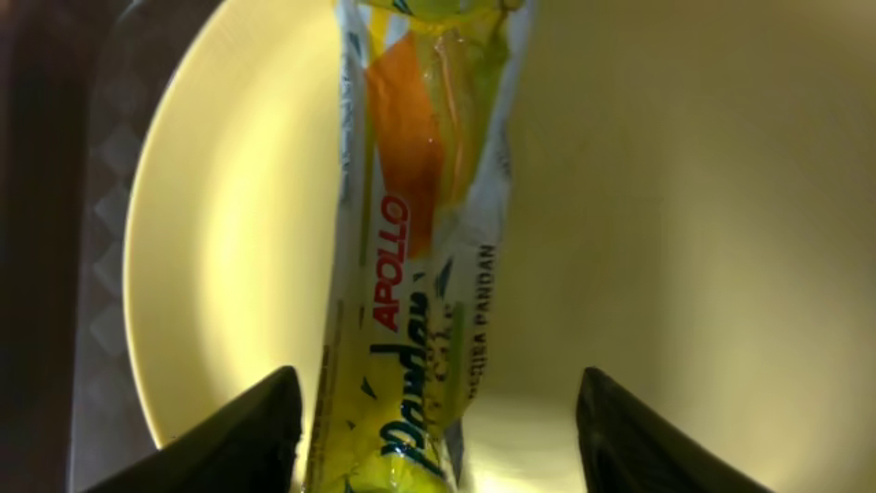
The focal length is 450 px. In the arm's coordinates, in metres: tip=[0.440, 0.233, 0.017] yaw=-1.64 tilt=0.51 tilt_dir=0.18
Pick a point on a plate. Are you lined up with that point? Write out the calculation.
Plate: pixel (686, 274)
Going straight down, the gripper lands at: (433, 407)
Error right in the image ≈ 0.061 m
Error up in the image ≈ 0.028 m
Image right, in the arm's axes = (cos(yaw), sin(yaw)) = (cos(-1.64), sin(-1.64)) = (-0.069, -0.998)
Image up, in the arm's axes = (-sin(yaw), cos(yaw)) = (0.998, -0.069)
Move = error right * image right + error up * image up = 0.061 * (-0.069, -0.998) + 0.028 * (0.998, -0.069) = (0.024, -0.063) m
Target = tip + move = (0.440, 0.233) + (0.024, -0.063) = (0.464, 0.170) m
Length of the move = sqrt(0.024^2 + (-0.063)^2) = 0.067 m
Lined up (within 0.02 m)? 0.067 >= 0.02, so no
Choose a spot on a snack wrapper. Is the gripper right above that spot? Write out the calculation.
Snack wrapper: pixel (433, 49)
Going straight down, the gripper lands at: (433, 407)
Error right in the image ≈ 0.000 m
Error up in the image ≈ 0.078 m
Image right, in the arm's axes = (cos(yaw), sin(yaw)) = (cos(-1.64), sin(-1.64)) = (-0.069, -0.998)
Image up, in the arm's axes = (-sin(yaw), cos(yaw)) = (0.998, -0.069)
Move = error right * image right + error up * image up = 0.000 * (-0.069, -0.998) + 0.078 * (0.998, -0.069) = (0.078, -0.005) m
Target = tip + move = (0.440, 0.233) + (0.078, -0.005) = (0.518, 0.228) m
Length of the move = sqrt(0.078^2 + (-0.005)^2) = 0.078 m
Lined up (within 0.02 m)? 0.078 >= 0.02, so no
